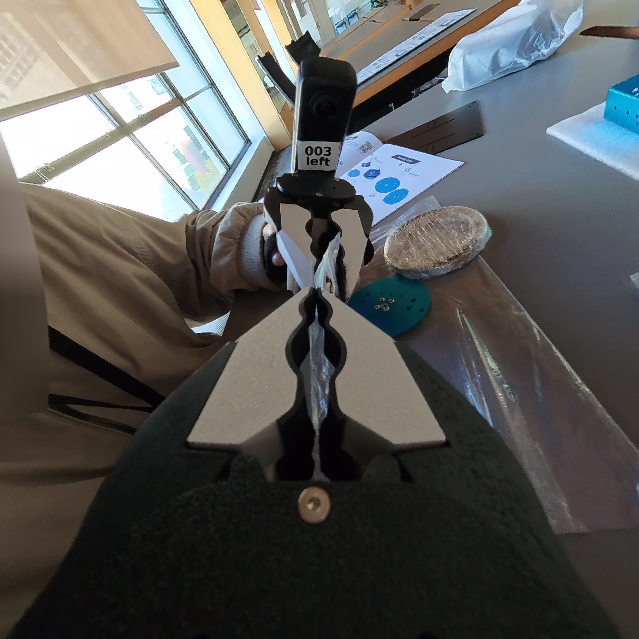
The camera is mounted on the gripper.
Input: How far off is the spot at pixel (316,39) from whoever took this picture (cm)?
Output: approx. 472.1 centimetres
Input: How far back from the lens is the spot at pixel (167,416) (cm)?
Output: approx. 7.0 centimetres
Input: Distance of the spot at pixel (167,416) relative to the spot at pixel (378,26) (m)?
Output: approx. 2.690 metres
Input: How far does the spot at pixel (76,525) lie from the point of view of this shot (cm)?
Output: approx. 22.0 centimetres
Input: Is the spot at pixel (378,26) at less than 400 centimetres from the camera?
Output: yes
